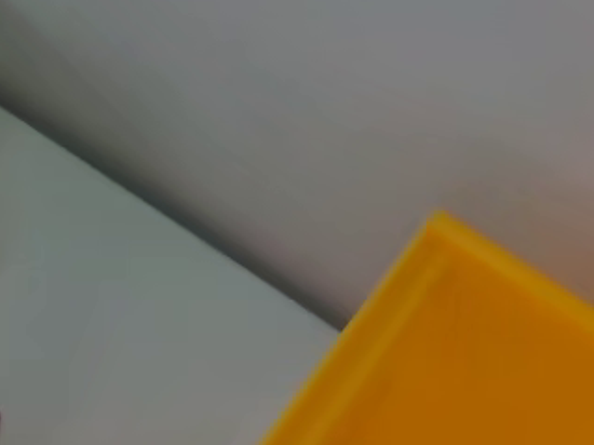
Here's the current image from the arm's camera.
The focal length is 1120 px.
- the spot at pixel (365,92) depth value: 35 centimeters
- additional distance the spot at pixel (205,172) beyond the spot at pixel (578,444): 9 centimeters
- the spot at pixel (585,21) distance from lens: 29 centimeters
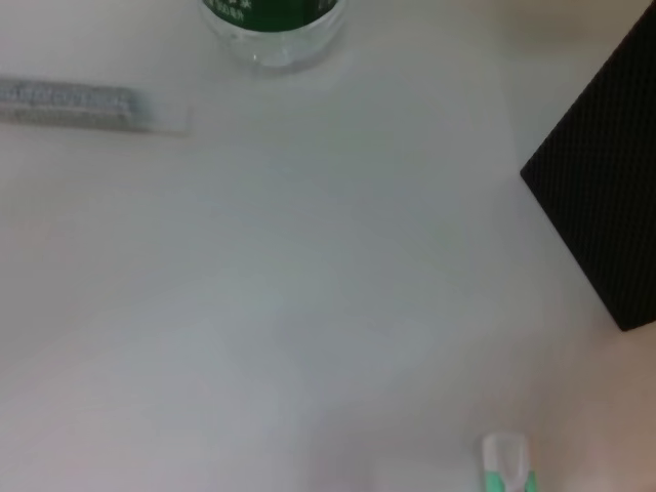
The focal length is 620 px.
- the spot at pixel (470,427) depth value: 22 centimeters
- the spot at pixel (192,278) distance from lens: 23 centimeters
